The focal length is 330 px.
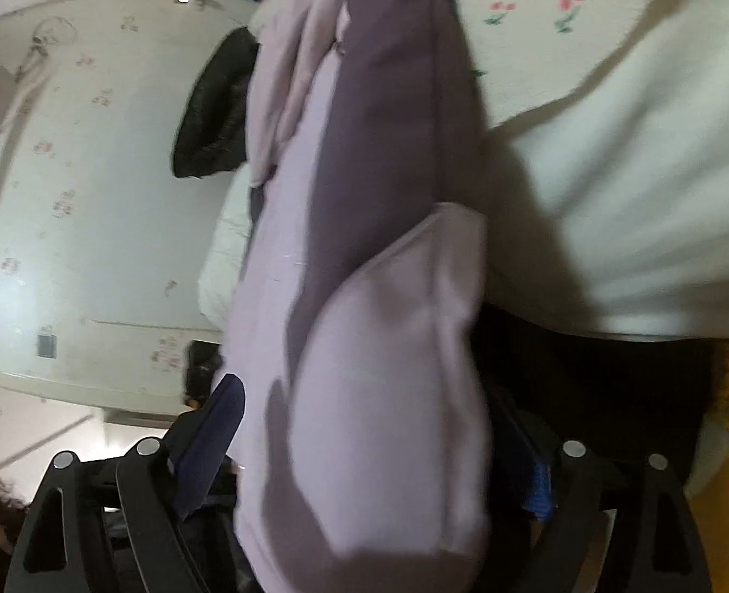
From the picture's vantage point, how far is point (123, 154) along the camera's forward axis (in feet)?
3.236

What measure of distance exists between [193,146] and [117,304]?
0.646 meters

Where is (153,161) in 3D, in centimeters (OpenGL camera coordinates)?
(-83.3, 53.0, -104.0)

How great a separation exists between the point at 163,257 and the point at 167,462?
122.6 centimetres

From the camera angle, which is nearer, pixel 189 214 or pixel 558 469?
pixel 558 469

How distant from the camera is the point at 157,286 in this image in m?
1.055

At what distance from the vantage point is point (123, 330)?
3.273 feet

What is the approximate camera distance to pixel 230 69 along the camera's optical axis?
0.785 metres

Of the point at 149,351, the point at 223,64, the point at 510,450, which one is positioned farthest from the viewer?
the point at 149,351

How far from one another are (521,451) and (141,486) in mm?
98

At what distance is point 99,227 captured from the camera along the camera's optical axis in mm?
952

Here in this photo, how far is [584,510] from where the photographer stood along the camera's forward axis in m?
0.049

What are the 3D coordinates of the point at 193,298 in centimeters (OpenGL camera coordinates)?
(-63.0, -1.0, -111.1)

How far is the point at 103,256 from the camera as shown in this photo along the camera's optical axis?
96.0cm

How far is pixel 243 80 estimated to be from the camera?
818mm

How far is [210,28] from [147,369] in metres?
1.497

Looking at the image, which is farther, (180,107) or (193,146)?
(180,107)

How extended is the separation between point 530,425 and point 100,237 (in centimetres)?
138.9

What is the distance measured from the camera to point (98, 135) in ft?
3.061

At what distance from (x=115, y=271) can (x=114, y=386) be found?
1.435 feet

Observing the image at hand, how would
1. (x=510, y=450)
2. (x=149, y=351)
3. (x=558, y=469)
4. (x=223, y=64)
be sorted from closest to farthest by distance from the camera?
(x=558, y=469) < (x=510, y=450) < (x=223, y=64) < (x=149, y=351)

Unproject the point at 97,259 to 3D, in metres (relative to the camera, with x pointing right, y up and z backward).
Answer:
(-1.004, 0.133, -0.951)

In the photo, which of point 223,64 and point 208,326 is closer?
point 223,64
